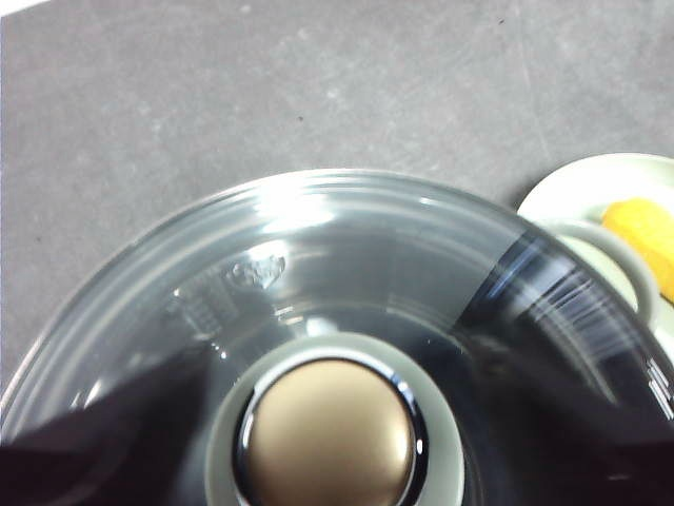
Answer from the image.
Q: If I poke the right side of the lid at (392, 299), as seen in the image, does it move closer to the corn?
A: no
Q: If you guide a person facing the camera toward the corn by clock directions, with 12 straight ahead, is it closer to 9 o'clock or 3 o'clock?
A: 9 o'clock
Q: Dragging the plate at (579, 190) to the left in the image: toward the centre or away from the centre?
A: toward the centre
